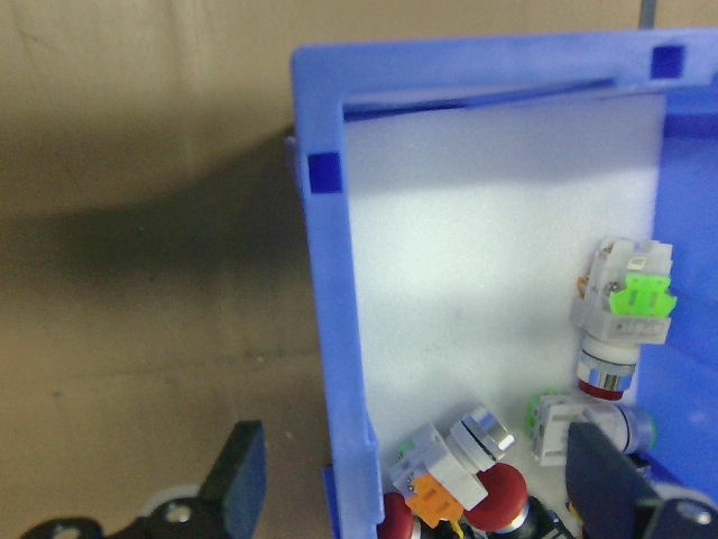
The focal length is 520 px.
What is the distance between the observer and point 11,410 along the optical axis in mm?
243

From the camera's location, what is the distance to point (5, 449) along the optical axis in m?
0.25

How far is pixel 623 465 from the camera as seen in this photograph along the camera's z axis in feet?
0.38

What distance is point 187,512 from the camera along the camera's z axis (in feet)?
0.34

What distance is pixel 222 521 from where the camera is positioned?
108mm

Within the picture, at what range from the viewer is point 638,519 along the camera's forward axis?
4.06 inches

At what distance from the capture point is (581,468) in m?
0.13

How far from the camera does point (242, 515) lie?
4.80 inches

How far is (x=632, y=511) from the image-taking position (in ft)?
0.34
